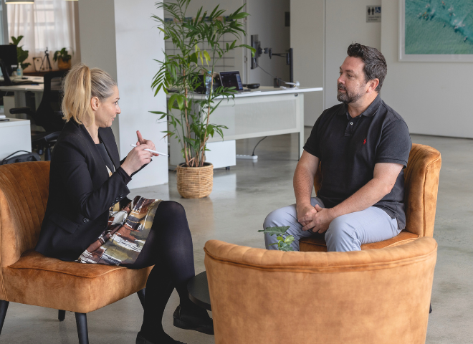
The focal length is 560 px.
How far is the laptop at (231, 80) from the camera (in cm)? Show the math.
Edges: (220, 80), (241, 80)
Actual size: about 21.6 cm
Size in the image = 241 - 220 = 21 px
Distance = focal length * actual size / size in the image = 560 * 21.6 / 21 = 576.0 cm
